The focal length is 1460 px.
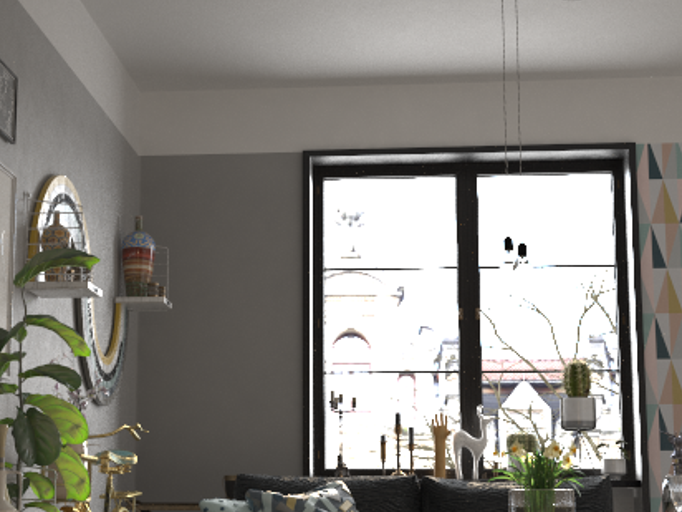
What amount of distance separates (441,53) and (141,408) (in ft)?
8.29

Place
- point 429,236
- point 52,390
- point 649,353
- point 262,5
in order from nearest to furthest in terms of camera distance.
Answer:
point 52,390
point 262,5
point 649,353
point 429,236

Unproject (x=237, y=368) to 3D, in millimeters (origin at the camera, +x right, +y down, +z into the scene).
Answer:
(-575, 623, 8081)

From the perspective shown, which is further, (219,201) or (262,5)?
(219,201)

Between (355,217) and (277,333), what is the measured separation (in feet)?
104

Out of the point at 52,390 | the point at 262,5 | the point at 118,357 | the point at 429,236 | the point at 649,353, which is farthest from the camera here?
the point at 429,236

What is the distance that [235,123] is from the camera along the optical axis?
8.33 metres

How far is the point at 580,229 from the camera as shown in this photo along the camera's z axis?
1552 inches

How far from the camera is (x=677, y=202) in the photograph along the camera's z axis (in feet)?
26.6

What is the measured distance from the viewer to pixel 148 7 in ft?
23.0

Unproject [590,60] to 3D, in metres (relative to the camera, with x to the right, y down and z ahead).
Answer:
(1.32, -1.04, 7.92)

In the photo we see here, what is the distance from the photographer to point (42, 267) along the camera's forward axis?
201 inches

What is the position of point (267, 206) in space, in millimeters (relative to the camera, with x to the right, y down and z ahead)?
(-417, -279, 8235)

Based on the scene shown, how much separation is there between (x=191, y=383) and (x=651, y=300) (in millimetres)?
2545

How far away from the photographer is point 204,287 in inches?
322

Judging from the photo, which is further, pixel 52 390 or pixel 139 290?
pixel 139 290

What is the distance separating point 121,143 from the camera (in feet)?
25.8

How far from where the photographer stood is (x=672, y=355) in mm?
7968

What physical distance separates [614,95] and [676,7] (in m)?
1.15

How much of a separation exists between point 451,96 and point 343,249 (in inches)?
1235

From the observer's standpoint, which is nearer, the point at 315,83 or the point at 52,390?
the point at 52,390

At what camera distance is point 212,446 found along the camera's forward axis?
26.3 ft

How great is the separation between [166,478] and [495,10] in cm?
306
